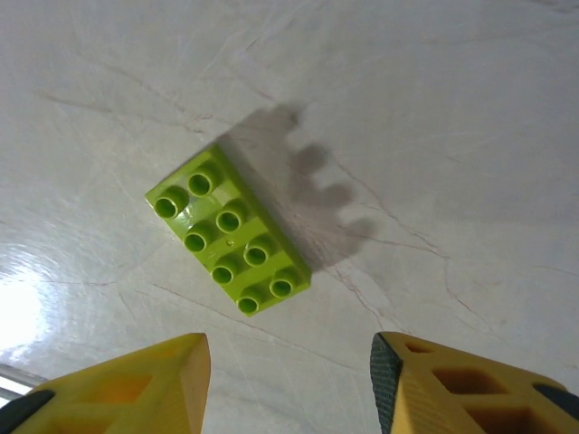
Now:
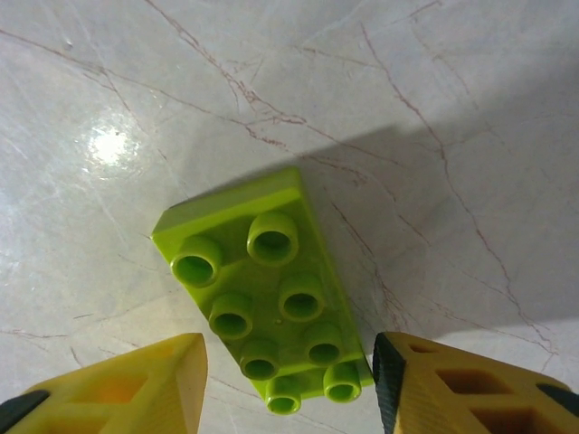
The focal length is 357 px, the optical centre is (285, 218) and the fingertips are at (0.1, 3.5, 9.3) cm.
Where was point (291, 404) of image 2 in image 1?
[254, 306]
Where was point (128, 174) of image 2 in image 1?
[131, 164]
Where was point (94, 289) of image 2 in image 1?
[125, 244]
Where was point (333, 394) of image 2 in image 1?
[276, 290]
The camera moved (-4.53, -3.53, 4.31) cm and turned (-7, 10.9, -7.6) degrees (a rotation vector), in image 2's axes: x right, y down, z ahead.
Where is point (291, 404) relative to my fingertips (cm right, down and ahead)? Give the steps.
Same point in image 1: (254, 306)
Lens distortion: small
With the camera's turn undone = (254, 306) rotated by (7, -10.9, 7.6) degrees = (176, 254)
Disparity in y = 254 − 404 = -150 px
Pixels from centre = 254 − 218 = 36 px
Depth = (focal length × move down − pixels from centre × move ahead) ÷ disparity = (357 × (-3.53) − 36 × 4.31) ÷ (-150) = (-1260.21 − 155.16) ÷ (-150) = -1415.37 ÷ (-150) = 9.4 cm
Right of the camera = (x − centre x) × depth ÷ focal length = (291 − 285) × 9.4 ÷ 357 = 0.2 cm
Down from the camera = (y − centre y) × depth ÷ focal length = (404 − 218) × 9.4 ÷ 357 = 4.9 cm
Offset = (right, down, depth) − fingertips = (0.2, 4.9, 9.4) − (0.1, 3.5, 9.3) = (0.1, 1.4, 0.1) cm
If I closed now, would that point be between the fingertips? maybe
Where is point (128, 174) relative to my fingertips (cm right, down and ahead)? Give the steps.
Same point in image 1: (131, 164)
Lens distortion: small
With the camera's turn undone = (131, 164) rotated by (7, -10.9, 7.6) degrees = (49, 82)
Disparity in y = 82 − 174 = -92 px
Pixels from centre = 82 − 218 = -136 px
Depth = (focal length × move down − pixels from centre × move ahead) ÷ disparity = (357 × (-3.53) − (-136) × 4.31) ÷ (-92) = (-1260.21 − (-586.16)) ÷ (-92) = -674.05 ÷ (-92) = 7.3 cm
Right of the camera = (x − centre x) × depth ÷ focal length = (128 − 285) × 7.3 ÷ 357 = -3.2 cm
Down from the camera = (y − centre y) × depth ÷ focal length = (174 − 218) × 7.3 ÷ 357 = -0.9 cm
Offset = (right, down, depth) − fingertips = (-3.2, -0.9, 7.3) − (0.1, 3.5, 9.3) = (-3.3, -4.4, -2.0) cm
If I closed now, would that point be between the fingertips? no
